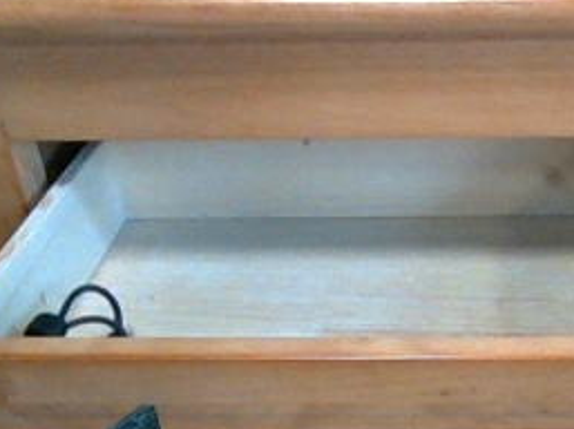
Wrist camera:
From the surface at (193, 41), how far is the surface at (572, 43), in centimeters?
20.5 cm
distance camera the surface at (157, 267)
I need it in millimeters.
618 mm
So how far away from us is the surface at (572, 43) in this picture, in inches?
18.2 in
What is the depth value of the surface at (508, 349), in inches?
13.5 in
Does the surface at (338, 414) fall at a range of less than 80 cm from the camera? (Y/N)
Y
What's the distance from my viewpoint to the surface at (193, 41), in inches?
19.5 in
